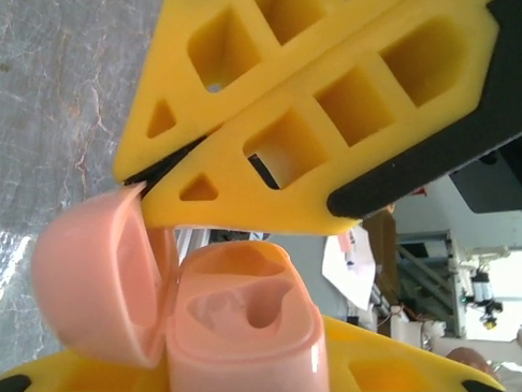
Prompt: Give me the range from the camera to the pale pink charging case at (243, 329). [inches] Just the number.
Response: 2.5

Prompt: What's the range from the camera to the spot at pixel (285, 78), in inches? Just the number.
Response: 2.5

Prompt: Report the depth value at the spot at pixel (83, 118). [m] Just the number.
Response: 0.348

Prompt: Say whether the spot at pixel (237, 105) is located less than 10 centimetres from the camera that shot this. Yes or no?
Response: yes

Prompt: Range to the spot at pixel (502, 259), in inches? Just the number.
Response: 119.6

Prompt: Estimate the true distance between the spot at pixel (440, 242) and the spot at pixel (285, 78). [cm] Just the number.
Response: 364.5

